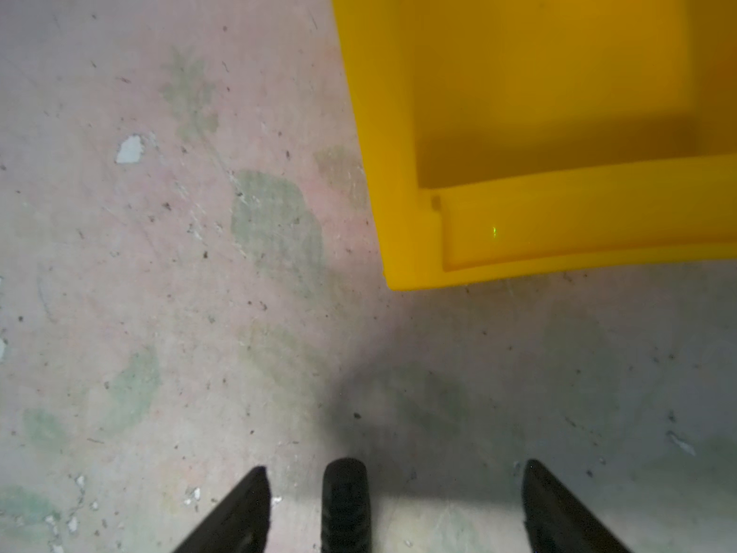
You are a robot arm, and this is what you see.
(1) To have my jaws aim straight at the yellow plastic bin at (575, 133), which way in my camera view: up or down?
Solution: up
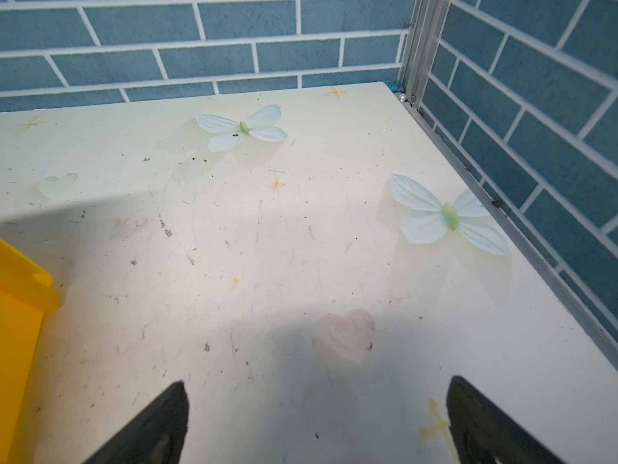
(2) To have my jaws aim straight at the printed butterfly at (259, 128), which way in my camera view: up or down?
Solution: up
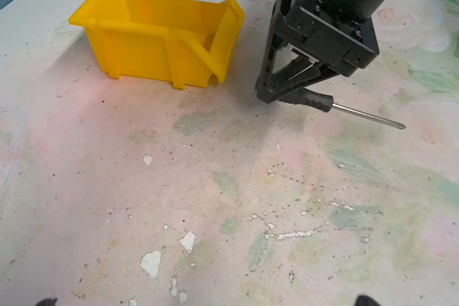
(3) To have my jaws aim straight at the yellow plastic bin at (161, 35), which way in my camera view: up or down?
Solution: up
